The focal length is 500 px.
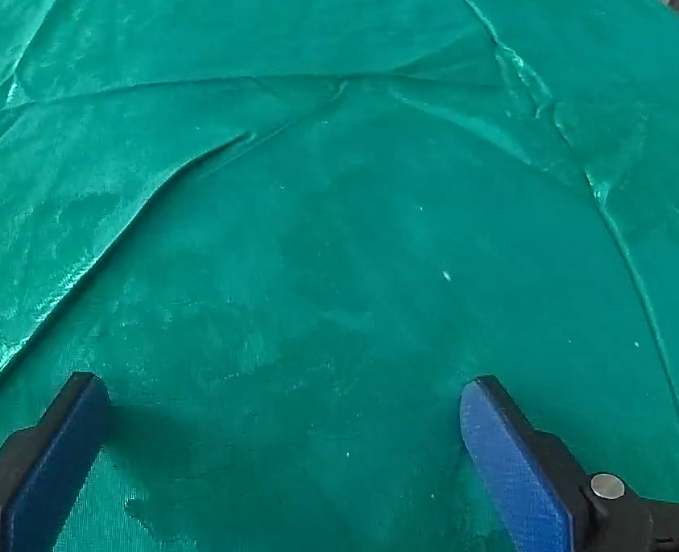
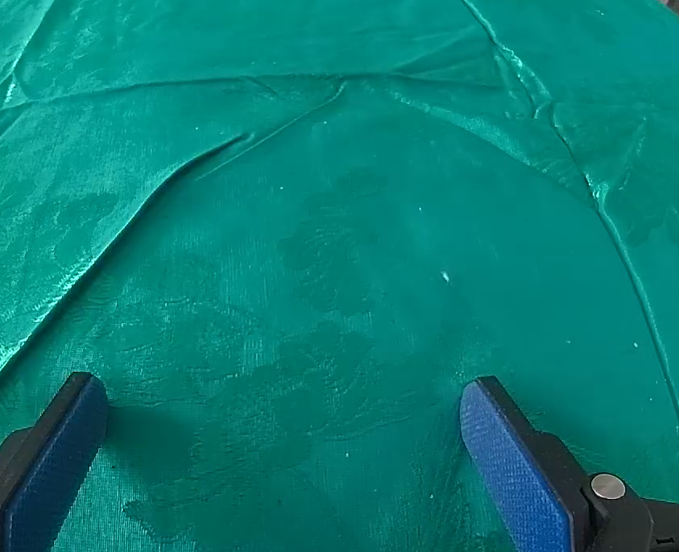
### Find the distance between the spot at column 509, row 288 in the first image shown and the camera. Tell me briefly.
The depth is 145 millimeters.

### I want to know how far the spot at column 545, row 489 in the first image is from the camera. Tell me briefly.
Maybe 74 millimeters.

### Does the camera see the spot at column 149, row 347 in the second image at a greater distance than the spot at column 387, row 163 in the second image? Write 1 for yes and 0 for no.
0

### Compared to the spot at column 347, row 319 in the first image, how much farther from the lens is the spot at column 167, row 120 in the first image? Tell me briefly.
by 40 millimeters

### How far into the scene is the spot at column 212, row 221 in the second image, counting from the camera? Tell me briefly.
I'd say 149 millimeters.

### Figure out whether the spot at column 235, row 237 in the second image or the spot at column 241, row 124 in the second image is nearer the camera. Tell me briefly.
The spot at column 235, row 237 in the second image is closer to the camera.

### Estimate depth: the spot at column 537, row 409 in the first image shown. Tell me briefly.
It's 124 millimeters away.

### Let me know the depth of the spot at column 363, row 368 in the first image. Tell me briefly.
It's 127 millimeters away.

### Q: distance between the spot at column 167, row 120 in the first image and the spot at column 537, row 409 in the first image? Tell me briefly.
Just about 161 millimeters.

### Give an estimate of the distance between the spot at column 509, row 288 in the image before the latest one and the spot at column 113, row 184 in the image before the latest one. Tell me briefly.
The distance is about 133 millimeters.

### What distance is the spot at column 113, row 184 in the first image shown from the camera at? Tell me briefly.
155 millimeters or so.

